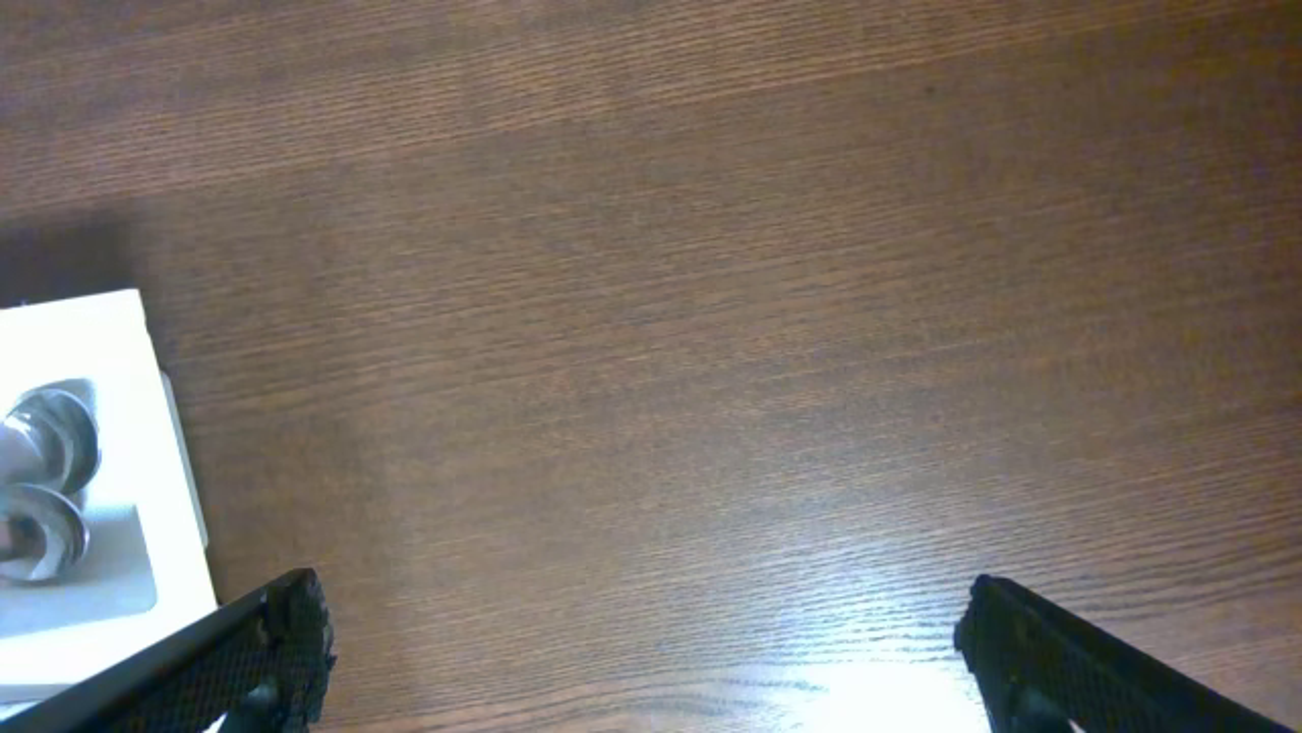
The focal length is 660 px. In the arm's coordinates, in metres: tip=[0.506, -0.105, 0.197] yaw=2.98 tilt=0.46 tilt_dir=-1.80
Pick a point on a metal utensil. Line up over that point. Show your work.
Metal utensil: at (43, 526)
Going straight down, the gripper lands at: (633, 455)
Error right in the picture: about -0.224 m
Error up in the picture: about -0.023 m
Picture right, in the arm's axes = (cos(yaw), sin(yaw)) = (cos(2.98), sin(2.98)) = (-0.987, 0.161)
Picture up, in the arm's axes = (-sin(yaw), cos(yaw)) = (-0.161, -0.987)
Move = error right * picture right + error up * picture up = -0.224 * (-0.987, 0.161) + (-0.023) * (-0.161, -0.987) = (0.225, -0.013) m
New position = tip + move = (0.506, -0.105) + (0.225, -0.013) = (0.731, -0.118) m
Distance to move = sqrt(0.225^2 + (-0.013)^2) = 0.225 m
Lined up before the move (within 0.02 m)? 0.225 >= 0.02, so no
